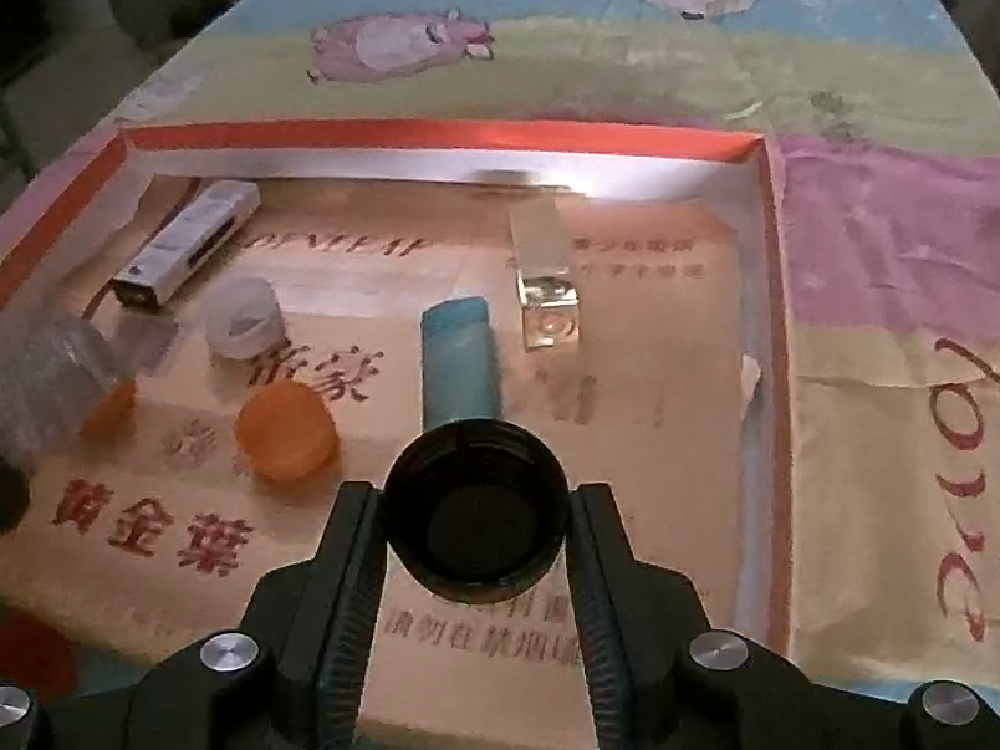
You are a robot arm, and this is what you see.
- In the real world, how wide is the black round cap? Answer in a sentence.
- Measured across, the black round cap comes to 31mm.
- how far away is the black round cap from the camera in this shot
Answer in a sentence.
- The range from the camera to the black round cap is 124mm.
